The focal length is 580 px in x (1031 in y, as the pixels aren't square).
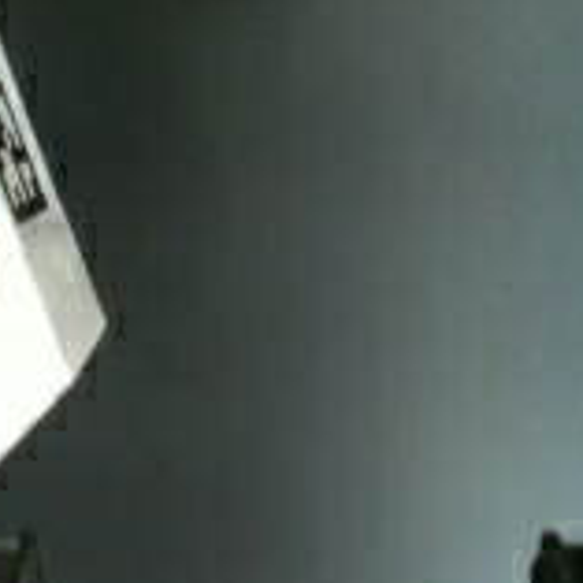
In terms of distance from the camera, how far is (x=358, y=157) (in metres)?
0.148

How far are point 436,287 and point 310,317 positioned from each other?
0.033 m

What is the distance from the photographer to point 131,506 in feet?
0.498

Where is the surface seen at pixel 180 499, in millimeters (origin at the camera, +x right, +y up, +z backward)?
(-29, -31, -153)

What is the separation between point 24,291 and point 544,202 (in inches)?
4.88

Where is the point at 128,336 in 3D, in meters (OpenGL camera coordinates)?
(-0.042, -0.006, -0.147)

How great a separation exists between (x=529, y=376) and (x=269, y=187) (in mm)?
73

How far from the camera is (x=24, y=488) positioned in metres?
0.149

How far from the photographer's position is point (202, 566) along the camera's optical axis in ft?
0.509

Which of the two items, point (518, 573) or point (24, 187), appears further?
point (518, 573)

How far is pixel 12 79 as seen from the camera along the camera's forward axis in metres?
0.138

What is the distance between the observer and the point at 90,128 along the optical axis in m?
0.141

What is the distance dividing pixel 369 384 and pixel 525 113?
54 mm

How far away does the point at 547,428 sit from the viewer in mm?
159

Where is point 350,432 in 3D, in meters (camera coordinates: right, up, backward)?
(0.015, -0.021, -0.155)

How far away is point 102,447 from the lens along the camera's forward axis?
0.150m

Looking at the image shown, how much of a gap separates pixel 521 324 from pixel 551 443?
2.0 cm

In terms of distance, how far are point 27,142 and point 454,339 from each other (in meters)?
0.110

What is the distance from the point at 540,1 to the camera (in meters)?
0.148

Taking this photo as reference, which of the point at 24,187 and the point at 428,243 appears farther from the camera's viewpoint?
the point at 428,243
